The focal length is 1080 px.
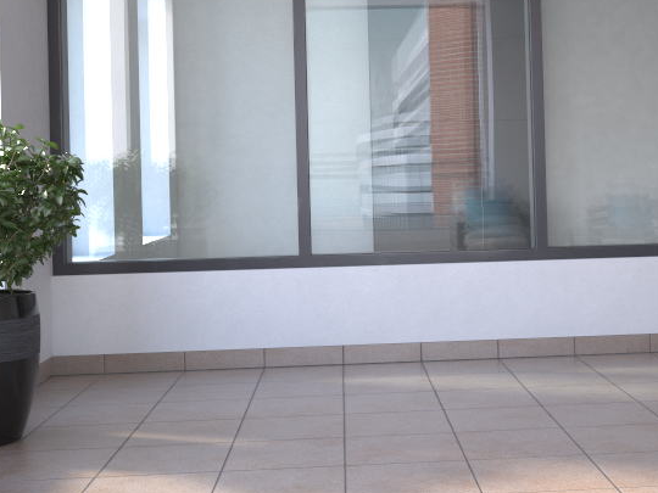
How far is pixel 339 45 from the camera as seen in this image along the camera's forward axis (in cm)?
557

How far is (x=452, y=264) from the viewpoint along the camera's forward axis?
5.56m

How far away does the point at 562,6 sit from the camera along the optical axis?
5.54 m

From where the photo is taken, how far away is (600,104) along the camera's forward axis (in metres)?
5.57

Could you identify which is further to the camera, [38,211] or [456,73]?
[456,73]

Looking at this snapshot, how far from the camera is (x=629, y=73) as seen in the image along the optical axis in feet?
18.2

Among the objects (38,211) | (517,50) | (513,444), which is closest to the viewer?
(513,444)

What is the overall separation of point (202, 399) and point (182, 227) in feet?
3.70

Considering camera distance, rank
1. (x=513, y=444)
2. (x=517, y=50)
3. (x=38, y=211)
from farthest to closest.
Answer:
(x=517, y=50), (x=38, y=211), (x=513, y=444)

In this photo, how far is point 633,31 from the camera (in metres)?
5.55

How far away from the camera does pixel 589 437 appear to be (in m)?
3.82

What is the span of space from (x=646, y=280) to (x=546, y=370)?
83 centimetres

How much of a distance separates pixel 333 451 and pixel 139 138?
2.41 meters

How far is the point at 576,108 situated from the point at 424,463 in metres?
2.64

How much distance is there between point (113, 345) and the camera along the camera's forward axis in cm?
560

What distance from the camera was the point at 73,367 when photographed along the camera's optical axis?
5611 millimetres

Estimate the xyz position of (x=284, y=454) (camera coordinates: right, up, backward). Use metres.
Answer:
(-0.15, -0.71, -3.79)

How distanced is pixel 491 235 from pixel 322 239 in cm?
88

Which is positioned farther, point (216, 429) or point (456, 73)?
point (456, 73)

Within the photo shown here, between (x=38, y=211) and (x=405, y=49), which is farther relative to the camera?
(x=405, y=49)

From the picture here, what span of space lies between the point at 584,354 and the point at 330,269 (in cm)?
139

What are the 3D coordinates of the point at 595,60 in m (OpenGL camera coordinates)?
(1.40, 0.98, -5.56)

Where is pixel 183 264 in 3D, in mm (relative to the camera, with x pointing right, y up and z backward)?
(-737, -89, -5615)
